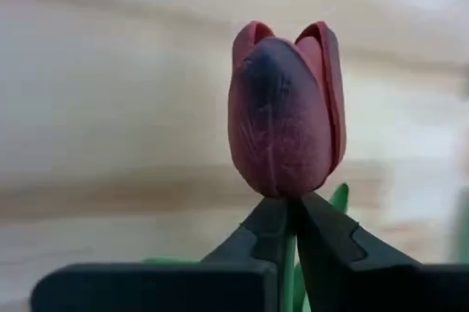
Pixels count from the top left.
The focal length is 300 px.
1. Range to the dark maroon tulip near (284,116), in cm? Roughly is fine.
About 8 centimetres.
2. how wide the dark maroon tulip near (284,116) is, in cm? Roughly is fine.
About 3 centimetres.
